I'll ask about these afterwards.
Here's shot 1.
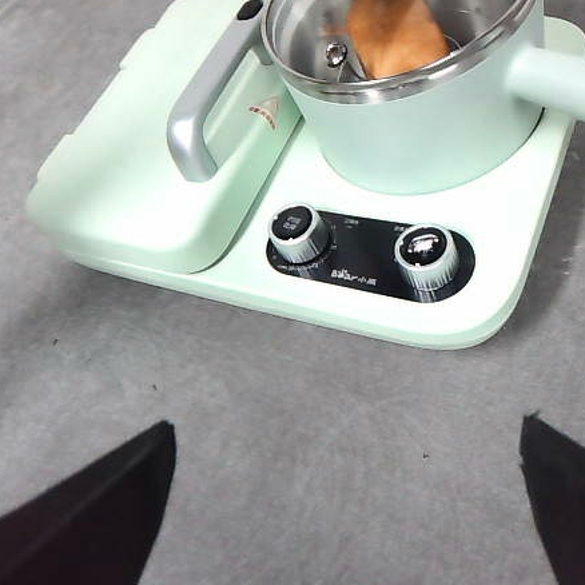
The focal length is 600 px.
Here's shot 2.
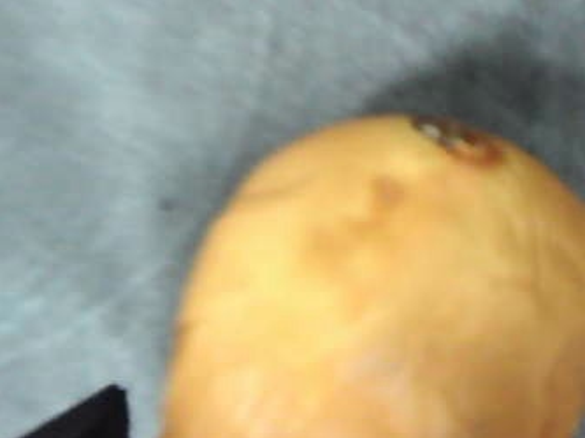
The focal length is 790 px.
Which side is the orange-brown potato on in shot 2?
right
